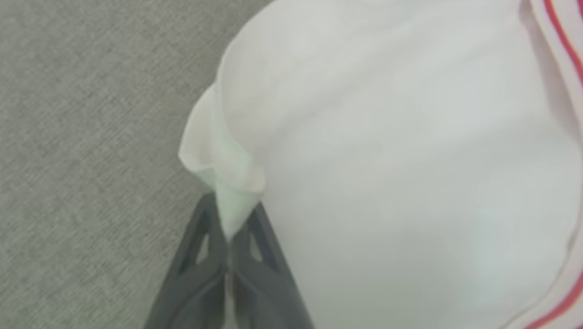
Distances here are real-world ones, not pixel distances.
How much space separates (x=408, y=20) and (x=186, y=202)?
9.6 centimetres

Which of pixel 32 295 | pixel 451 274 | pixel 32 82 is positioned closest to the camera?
pixel 451 274

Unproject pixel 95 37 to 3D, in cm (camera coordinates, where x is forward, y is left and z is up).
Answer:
(17.6, 8.3, 5.4)

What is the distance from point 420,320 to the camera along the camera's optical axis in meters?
0.120

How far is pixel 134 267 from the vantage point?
14.8 cm

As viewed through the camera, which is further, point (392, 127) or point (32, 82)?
point (32, 82)

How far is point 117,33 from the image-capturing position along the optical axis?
17.6 cm

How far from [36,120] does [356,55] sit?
0.128m

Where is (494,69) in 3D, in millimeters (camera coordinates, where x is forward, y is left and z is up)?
(139, -61, 29)

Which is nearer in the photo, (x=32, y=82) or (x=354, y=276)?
(x=354, y=276)

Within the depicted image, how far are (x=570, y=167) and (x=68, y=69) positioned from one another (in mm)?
179

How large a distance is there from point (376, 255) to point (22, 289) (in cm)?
12.6

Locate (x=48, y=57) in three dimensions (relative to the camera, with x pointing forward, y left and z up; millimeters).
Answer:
(175, 103, 46)

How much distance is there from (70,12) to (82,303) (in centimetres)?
12.4

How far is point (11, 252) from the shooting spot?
15.1cm

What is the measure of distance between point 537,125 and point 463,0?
47mm

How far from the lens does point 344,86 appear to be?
131 mm

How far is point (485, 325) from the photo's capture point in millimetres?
119

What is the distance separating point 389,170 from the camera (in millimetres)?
126

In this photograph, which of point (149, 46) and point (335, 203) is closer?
point (335, 203)

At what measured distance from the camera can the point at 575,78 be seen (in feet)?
0.440

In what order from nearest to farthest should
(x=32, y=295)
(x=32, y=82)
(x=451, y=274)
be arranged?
(x=451, y=274) → (x=32, y=295) → (x=32, y=82)

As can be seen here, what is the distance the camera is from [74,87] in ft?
0.555
